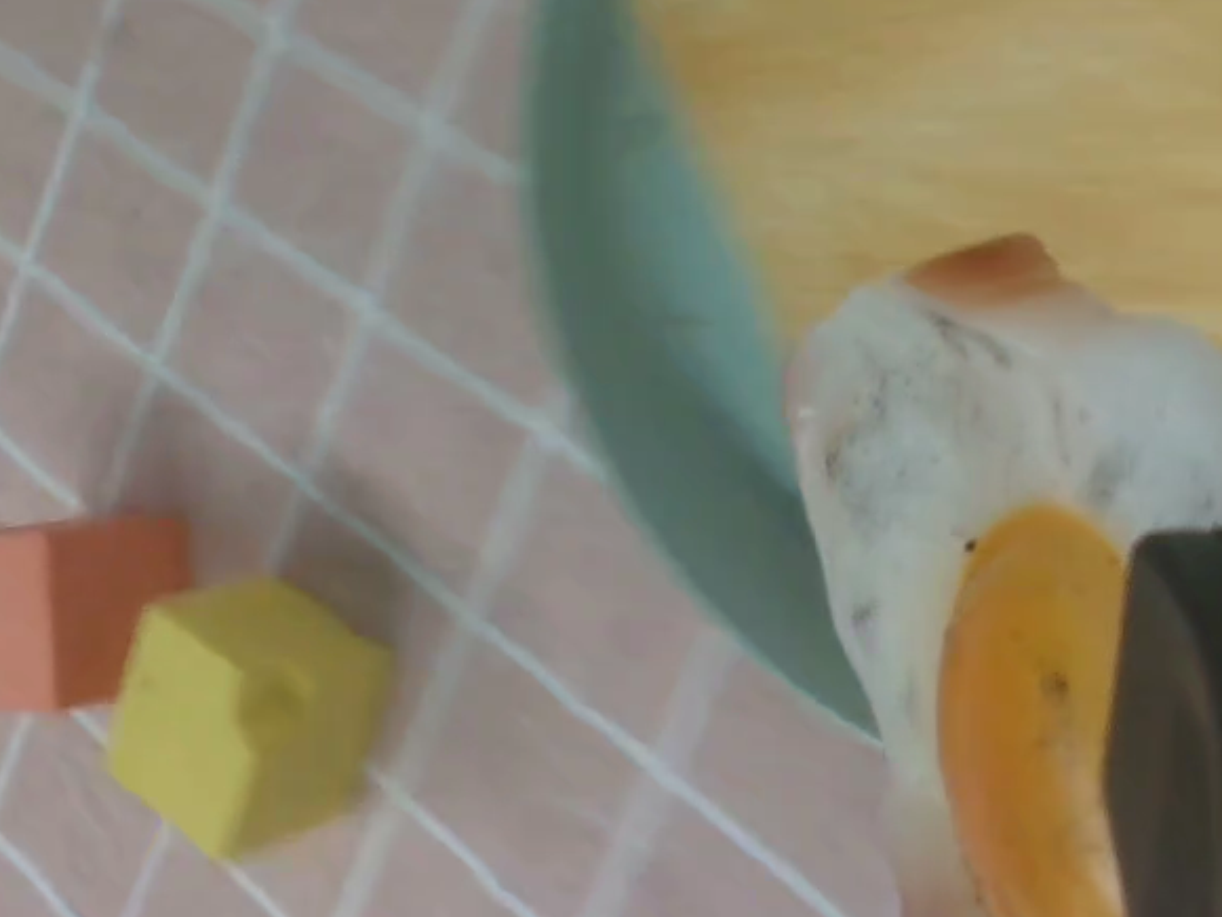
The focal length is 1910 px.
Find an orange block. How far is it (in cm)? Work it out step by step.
Pixel: (49, 584)
Edges: (63, 520), (73, 708)
Apparent size = √((73 - 63)² + (708 - 520)²) = 188 px
Real size ≈ 3.6 cm
Distance = focal length · real size / apparent size = 1910 · 3.6 / 188 = 36.6 cm
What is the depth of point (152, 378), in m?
0.414
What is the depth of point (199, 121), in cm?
41.0
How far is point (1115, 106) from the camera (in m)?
0.273
